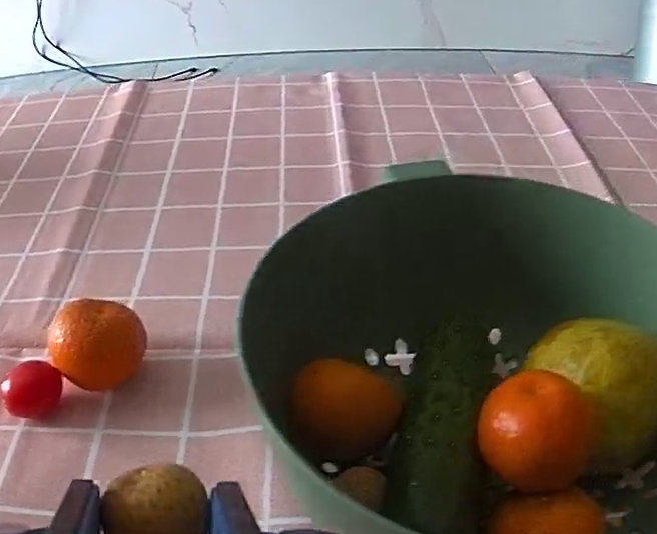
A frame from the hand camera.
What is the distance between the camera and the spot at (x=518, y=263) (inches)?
The depth is 13.5 in.
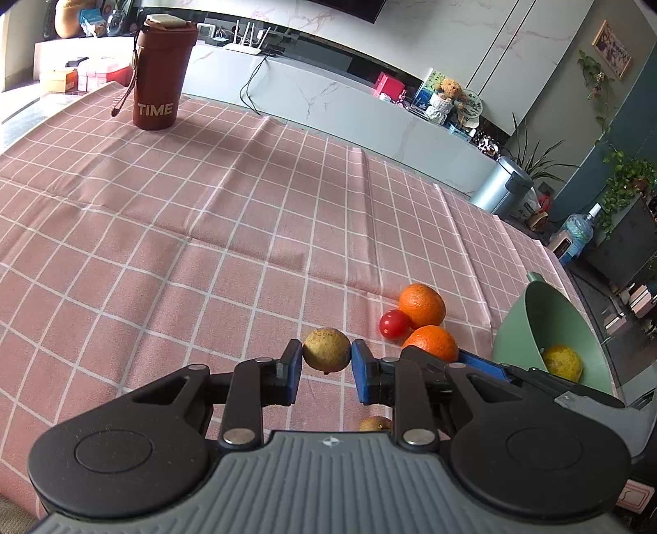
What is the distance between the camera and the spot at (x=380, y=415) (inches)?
The depth is 8.6 in.
